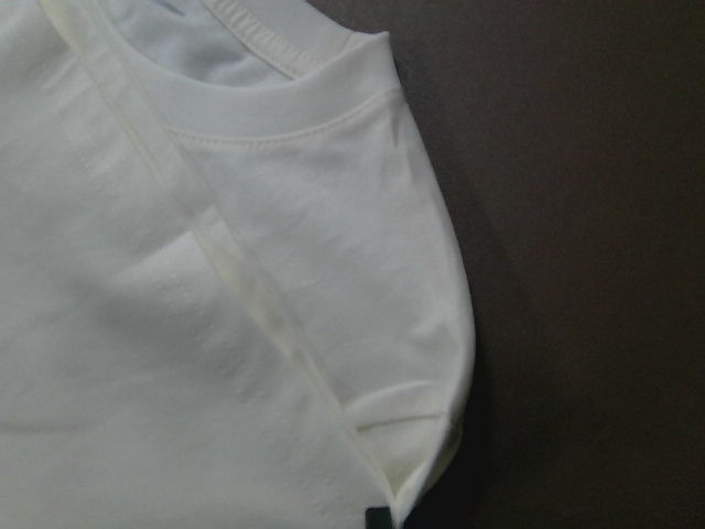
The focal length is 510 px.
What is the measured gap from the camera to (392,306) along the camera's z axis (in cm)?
16.7

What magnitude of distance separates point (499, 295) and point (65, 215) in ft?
0.516

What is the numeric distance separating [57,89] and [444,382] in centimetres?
18.2

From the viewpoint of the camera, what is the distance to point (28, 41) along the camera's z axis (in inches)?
7.96

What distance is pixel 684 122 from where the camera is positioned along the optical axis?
16.9 centimetres

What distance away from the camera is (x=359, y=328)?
16.7 cm

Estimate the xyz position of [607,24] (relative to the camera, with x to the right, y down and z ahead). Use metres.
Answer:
(0.090, -0.084, 0.179)

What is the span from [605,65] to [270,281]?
0.138m

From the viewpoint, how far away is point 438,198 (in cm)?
17.2

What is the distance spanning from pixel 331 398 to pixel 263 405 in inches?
0.88

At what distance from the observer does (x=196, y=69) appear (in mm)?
193

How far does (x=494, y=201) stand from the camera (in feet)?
0.562

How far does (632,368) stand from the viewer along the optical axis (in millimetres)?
156

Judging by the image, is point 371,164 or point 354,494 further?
point 371,164

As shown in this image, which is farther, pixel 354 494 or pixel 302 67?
pixel 302 67

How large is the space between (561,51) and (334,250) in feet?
0.349

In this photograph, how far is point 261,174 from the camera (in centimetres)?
18.2

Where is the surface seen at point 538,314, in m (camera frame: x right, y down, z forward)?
(0.059, 0.017, 0.163)

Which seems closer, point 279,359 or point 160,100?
point 279,359

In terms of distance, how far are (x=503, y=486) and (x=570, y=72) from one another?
13.9cm

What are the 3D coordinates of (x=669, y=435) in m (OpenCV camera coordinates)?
(0.094, 0.052, 0.151)
